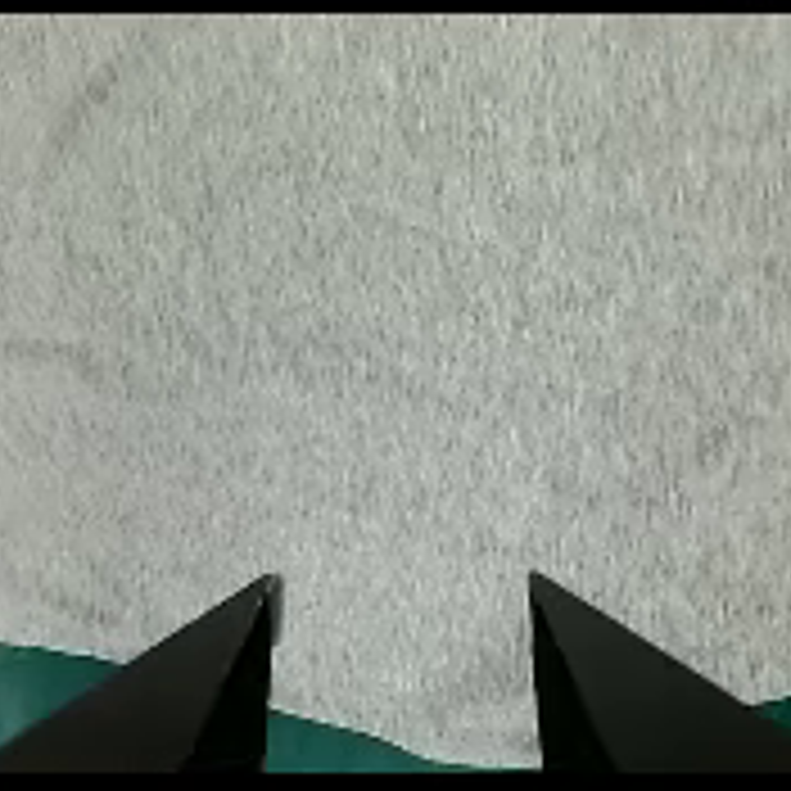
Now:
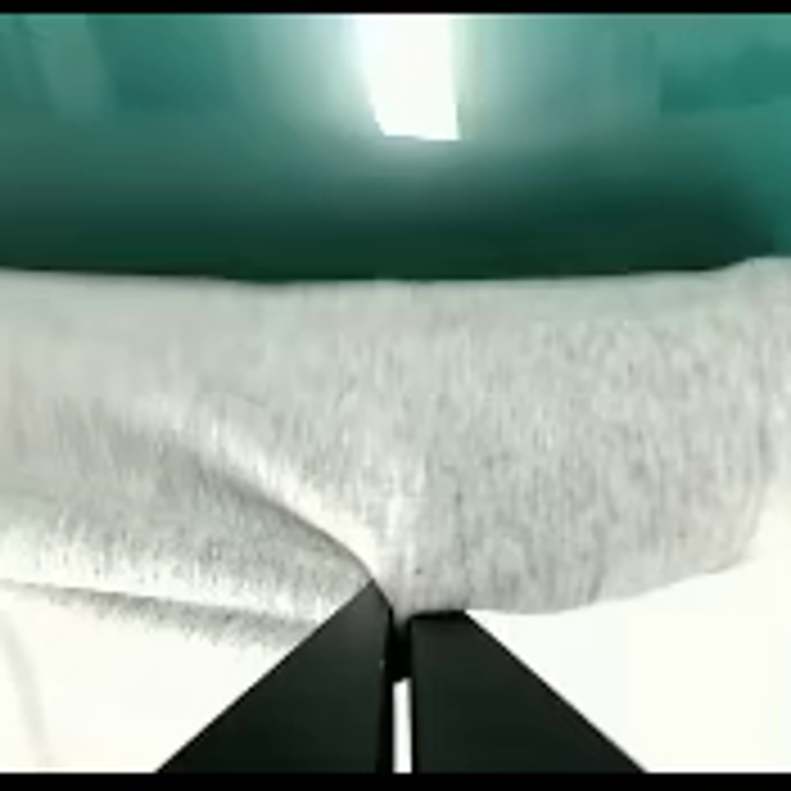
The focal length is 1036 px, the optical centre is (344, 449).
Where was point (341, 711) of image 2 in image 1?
on the gripper
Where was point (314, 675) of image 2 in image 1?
on the gripper
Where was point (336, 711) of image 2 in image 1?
on the gripper
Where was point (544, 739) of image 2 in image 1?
on the gripper
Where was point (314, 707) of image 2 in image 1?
on the gripper
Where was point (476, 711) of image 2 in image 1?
on the gripper
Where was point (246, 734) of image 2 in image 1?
on the gripper
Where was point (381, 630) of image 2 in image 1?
on the gripper
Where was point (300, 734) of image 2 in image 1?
on the gripper
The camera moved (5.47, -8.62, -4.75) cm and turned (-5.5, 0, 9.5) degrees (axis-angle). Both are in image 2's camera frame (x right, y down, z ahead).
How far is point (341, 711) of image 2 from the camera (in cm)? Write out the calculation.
Match in image 1: it moves with the camera, so can't triangulate
Estimated depth ≈ 11.7 cm
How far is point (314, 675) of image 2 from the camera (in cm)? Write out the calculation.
Match in image 1: it moves with the camera, so can't triangulate
Estimated depth ≈ 12.7 cm
